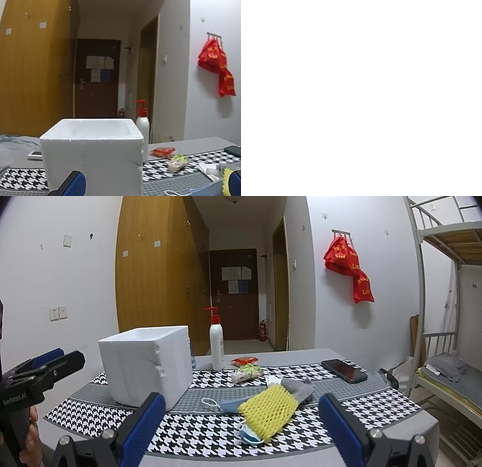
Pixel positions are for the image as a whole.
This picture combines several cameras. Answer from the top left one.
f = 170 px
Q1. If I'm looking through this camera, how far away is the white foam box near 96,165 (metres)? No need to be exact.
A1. Its depth is about 0.27 metres.

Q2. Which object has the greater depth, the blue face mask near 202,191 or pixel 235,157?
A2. Looks like pixel 235,157.

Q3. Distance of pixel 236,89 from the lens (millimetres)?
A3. 1658 millimetres, roughly.

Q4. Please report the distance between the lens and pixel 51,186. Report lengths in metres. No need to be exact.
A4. About 0.27 metres.

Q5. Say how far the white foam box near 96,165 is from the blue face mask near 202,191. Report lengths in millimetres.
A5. 238 millimetres or so.

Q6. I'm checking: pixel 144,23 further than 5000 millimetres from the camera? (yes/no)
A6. No.

